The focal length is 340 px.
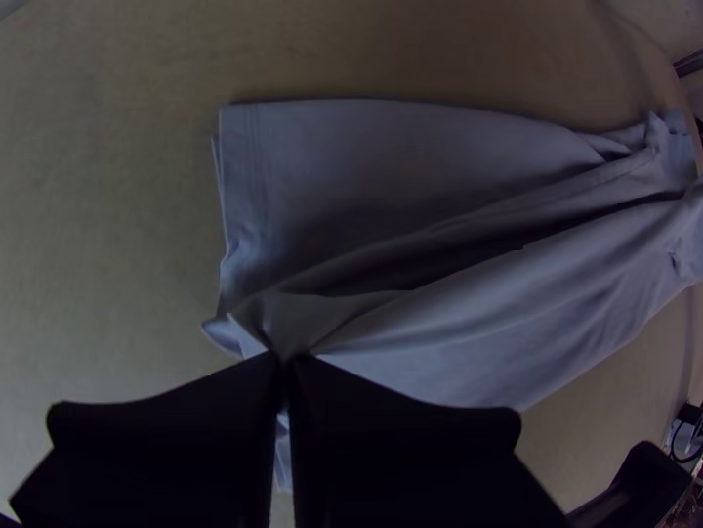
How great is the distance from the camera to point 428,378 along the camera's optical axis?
7.09 inches

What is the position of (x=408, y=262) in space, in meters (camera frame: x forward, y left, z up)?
(0.172, -0.029, 0.001)

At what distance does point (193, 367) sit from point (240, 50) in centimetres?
18.1

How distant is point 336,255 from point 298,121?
0.071 m

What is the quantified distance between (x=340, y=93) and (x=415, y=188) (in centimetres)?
6.7

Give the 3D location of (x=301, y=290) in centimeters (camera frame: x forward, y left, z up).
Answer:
(15.5, 2.3, -1.2)

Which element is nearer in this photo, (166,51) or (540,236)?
(166,51)

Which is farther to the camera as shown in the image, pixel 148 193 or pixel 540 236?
pixel 540 236

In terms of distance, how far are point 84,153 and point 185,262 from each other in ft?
0.302

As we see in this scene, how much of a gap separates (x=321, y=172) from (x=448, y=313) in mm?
97

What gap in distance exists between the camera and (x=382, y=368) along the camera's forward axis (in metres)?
0.169

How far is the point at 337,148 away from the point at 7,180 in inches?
8.30

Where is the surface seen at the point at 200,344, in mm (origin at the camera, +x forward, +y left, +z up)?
(158, 76, -42)

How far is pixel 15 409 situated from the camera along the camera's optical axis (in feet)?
0.411

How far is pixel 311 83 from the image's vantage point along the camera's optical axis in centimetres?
16.9

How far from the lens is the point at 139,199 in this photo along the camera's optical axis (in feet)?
0.486

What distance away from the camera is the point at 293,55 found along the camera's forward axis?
0.167m

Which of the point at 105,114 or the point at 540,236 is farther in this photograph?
the point at 540,236

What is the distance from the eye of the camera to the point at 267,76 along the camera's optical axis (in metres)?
0.163

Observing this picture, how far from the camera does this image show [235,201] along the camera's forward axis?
157mm

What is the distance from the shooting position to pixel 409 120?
0.174 meters
